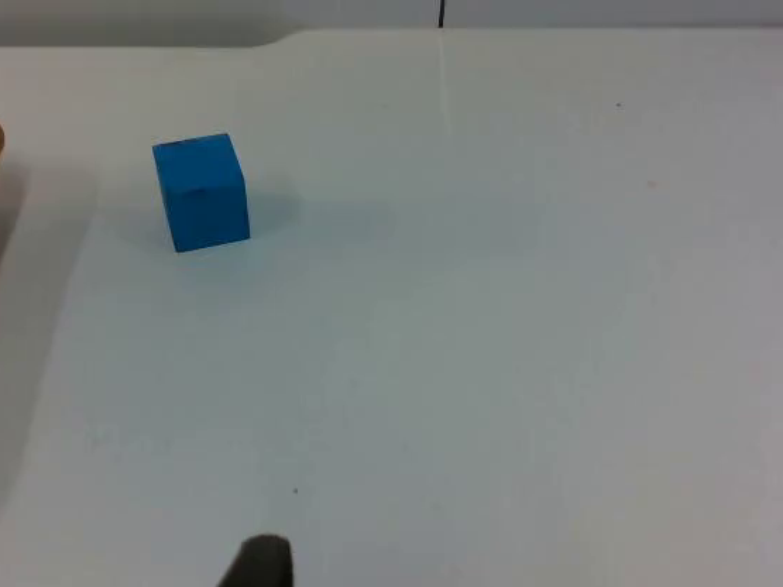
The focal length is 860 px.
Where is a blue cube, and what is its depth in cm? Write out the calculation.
Position in the image: (201, 177)
Edge pixels: (193, 139), (214, 244)
Apparent span = sqrt((214 - 193)^2 + (244 - 139)^2) = 107 px
True span: about 6.7 cm
Distance from the camera = focal length * true span / apparent span = 860 * 6.7 / 107 = 53.9 cm
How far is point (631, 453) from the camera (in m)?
0.457
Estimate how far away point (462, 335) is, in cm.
51.2
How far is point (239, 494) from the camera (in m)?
0.442
